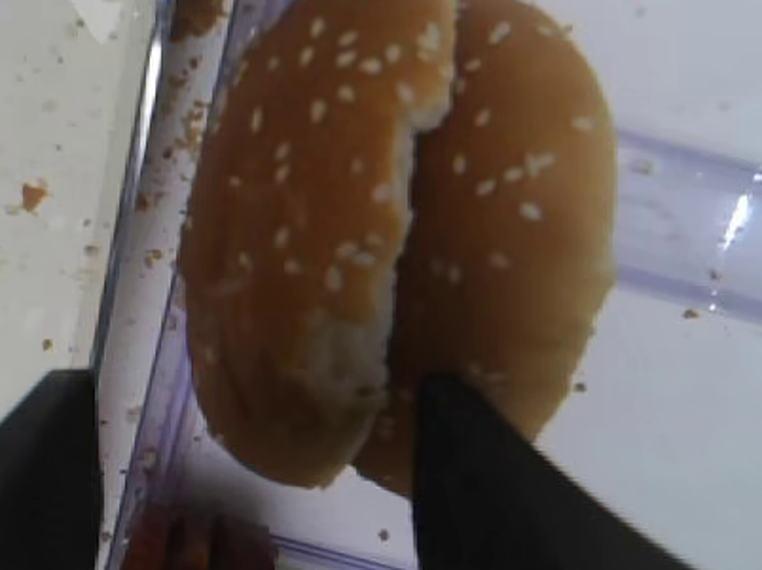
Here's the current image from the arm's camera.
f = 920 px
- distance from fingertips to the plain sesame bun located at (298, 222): 1 inch.
